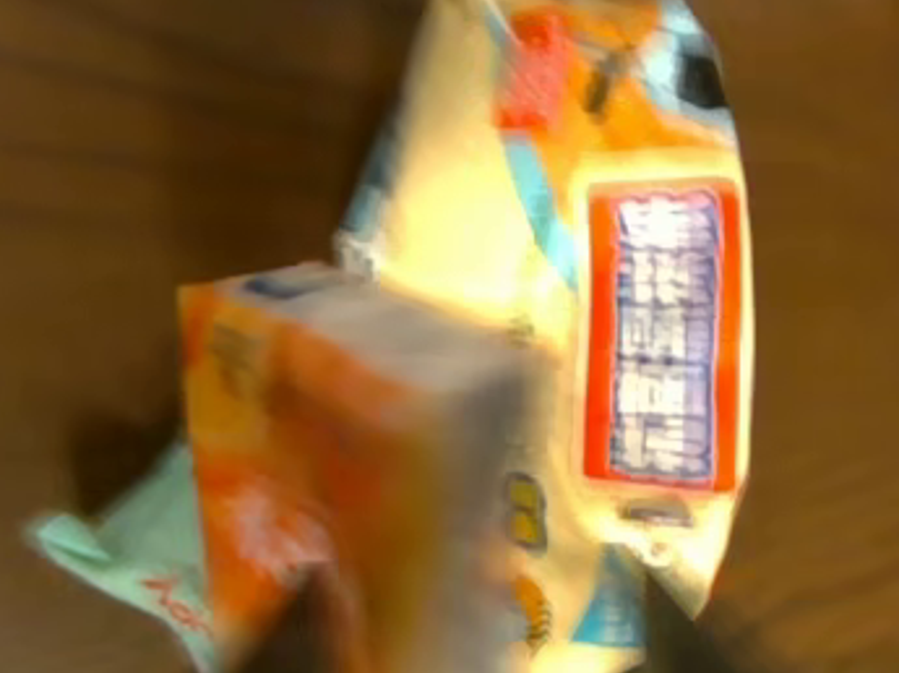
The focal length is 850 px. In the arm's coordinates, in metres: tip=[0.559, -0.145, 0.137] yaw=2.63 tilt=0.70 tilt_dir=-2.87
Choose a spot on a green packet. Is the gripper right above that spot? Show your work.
Green packet: at (131, 554)
Where the gripper would land: (177, 471)
Gap right in the image ≈ -0.016 m
Gap up in the image ≈ -0.012 m
Image right, in the arm's axes = (cos(yaw), sin(yaw)) = (cos(2.63), sin(2.63)) = (-0.872, 0.490)
Image up, in the arm's axes = (-sin(yaw), cos(yaw)) = (-0.490, -0.872)
Move = gap right × image right + gap up × image up = -0.016 × (-0.872, 0.490) + (-0.012) × (-0.490, -0.872) = (0.020, 0.003) m
New position = tip + move = (0.559, -0.145) + (0.020, 0.003) = (0.579, -0.142) m
Length of the move = √(0.020² + 0.003²) = 0.02022 m
Lined up (within 0.02 m)? 0.02022 ≥ 0.02, so no
